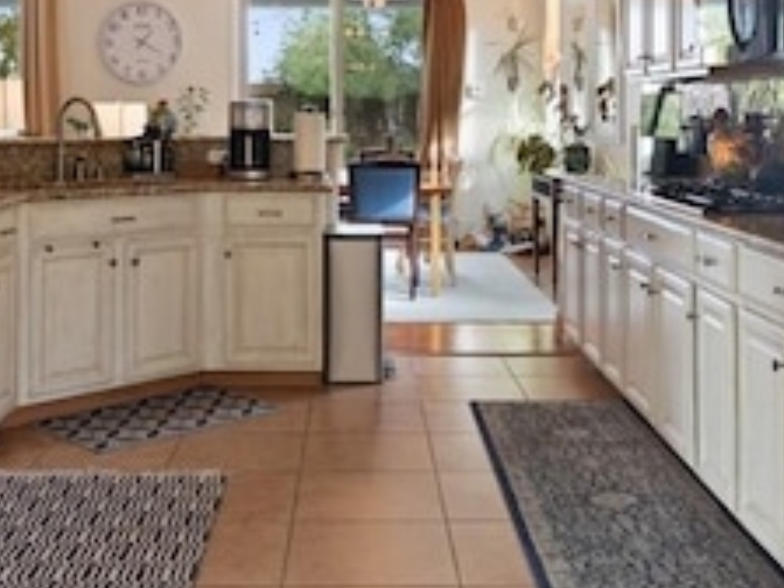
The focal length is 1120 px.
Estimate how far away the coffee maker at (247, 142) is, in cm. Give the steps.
Edge pixels: (251, 98), (248, 178)
Real size ~ 37.6 cm
Size in pixels = sqrt((251 - 248)**2 + (178 - 98)**2) = 80 px
Distance = focal length * real size / size in pixels = 1120 * 37.6 / 80 = 526.4 cm
